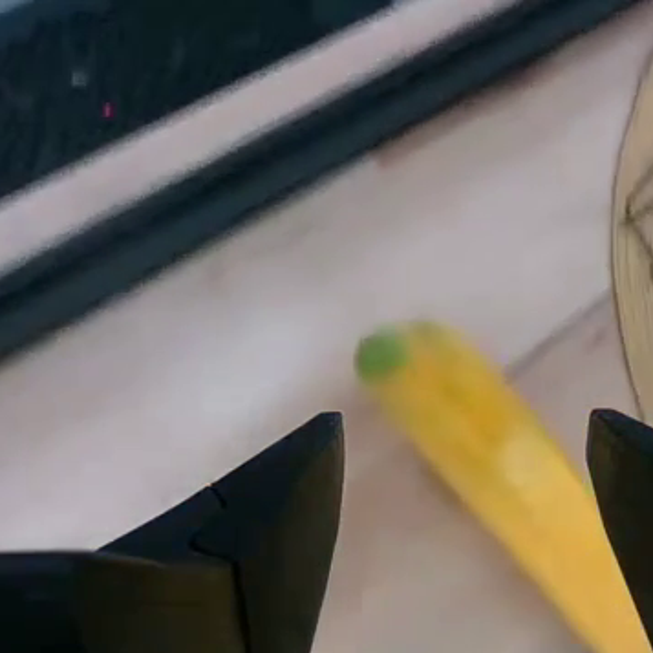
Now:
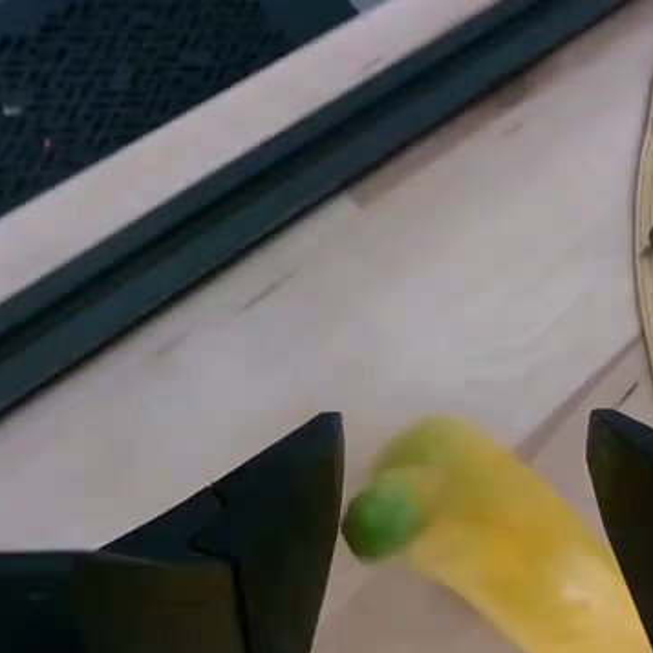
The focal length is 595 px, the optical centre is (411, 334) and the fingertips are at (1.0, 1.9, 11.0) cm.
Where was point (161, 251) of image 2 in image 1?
[201, 202]
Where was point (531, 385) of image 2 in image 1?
[515, 324]
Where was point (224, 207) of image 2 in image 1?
[257, 168]
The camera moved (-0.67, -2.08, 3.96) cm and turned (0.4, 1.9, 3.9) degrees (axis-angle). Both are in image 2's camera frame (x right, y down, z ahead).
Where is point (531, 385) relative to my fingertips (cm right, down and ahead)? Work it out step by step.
Same point in image 1: (515, 324)
Lens distortion: small
With the camera's turn undone = (515, 324) rotated by (-0.4, -1.9, -3.9) degrees = (494, 322)
Shift in y = 322 - 385 = -63 px
Pixels from centre = 322 - 334 = -12 px
Depth = (focal length * move down - pixels from centre * move ahead) / shift = (595 * (-2.08) - (-12) * 3.96) / (-63) = (-1237.6 - (-47.52)) / (-63) = -1190.08 / (-63) = 18.9 cm
Right of the camera = (x - centre x) * depth / focal length = (531 - 411) * 18.9 / 595 = 3.8 cm
Down from the camera = (y - centre y) * depth / focal length = (385 - 334) * 18.9 / 595 = 1.6 cm
Offset = (right, down, depth) - fingertips = (3.8, 1.6, 18.9) - (1.0, 1.9, 11.0) = (2.8, -0.3, 7.9) cm
Is that point where the fingertips would close? no
